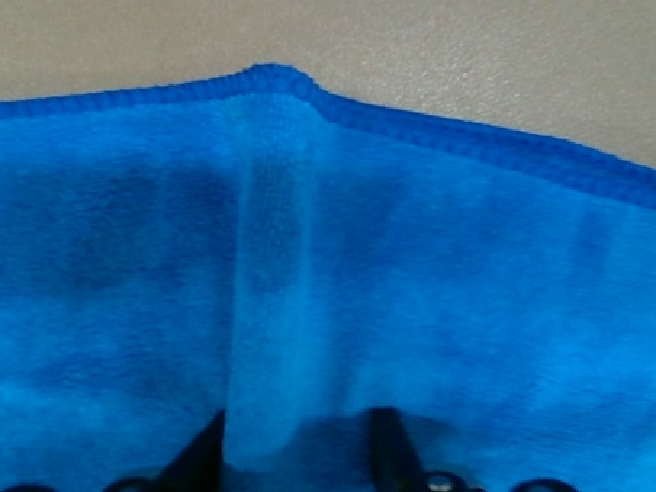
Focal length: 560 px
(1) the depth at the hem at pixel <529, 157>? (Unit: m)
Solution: In camera coordinates, the hem at pixel <529, 157> has a depth of 0.139 m.
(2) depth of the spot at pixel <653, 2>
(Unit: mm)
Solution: The distance from the camera to the spot at pixel <653, 2> is 137 mm.
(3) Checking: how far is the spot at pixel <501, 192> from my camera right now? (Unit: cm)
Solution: In this image, the depth of the spot at pixel <501, 192> is roughly 13.9 cm.
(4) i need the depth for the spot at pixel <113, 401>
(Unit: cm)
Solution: The depth of the spot at pixel <113, 401> is 14.7 cm.
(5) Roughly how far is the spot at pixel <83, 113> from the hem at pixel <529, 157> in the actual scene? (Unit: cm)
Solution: The real-world distance between the spot at pixel <83, 113> and the hem at pixel <529, 157> is approximately 11.1 cm.
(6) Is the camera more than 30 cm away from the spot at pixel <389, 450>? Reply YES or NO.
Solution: NO
